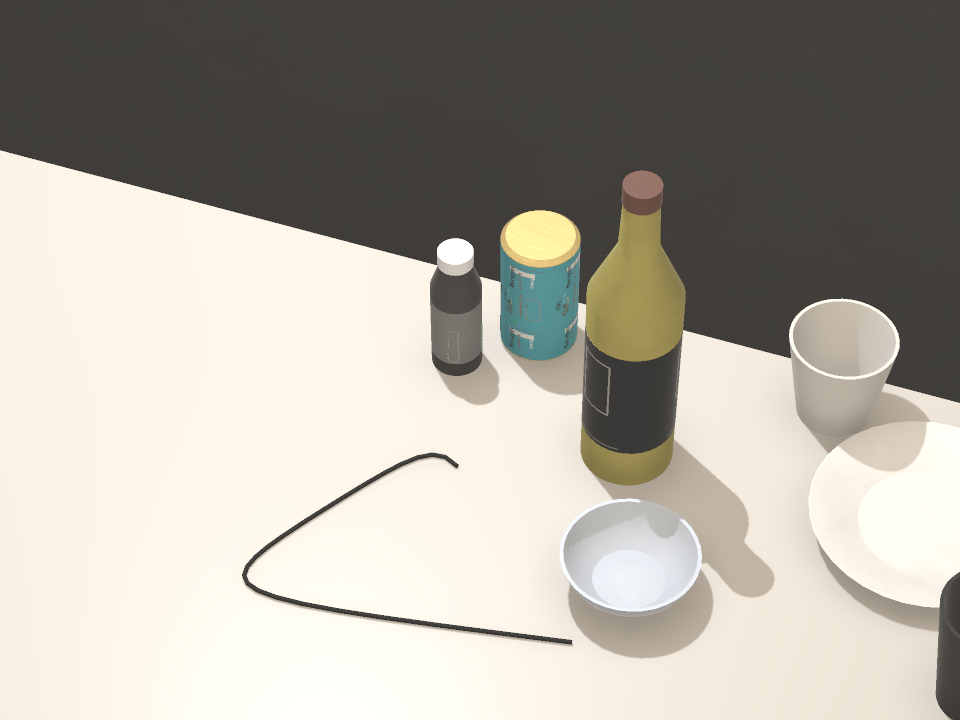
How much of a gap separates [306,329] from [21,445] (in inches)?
10.38

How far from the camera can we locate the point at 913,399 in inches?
80.81

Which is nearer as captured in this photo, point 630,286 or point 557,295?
point 630,286

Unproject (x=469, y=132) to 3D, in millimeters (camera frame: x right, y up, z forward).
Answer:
(-11, 236, 2545)

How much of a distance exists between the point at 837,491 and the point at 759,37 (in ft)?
1.76

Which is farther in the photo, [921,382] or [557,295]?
[921,382]

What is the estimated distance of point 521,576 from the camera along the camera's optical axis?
1.93m

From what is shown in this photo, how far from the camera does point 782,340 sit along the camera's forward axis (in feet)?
8.53

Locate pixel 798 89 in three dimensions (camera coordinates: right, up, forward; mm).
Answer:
(305, 259, 2345)

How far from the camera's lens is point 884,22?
7.388 ft

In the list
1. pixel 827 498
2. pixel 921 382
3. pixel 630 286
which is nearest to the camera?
pixel 630 286

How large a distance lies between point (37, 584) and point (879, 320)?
711mm

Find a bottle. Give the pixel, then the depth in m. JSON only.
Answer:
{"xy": [633, 346], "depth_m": 1.868}

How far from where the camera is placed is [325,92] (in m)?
2.58

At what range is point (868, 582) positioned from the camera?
6.240ft

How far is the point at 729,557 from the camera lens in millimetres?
1941

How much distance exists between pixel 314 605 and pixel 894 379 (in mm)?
897

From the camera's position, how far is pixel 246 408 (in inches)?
80.67
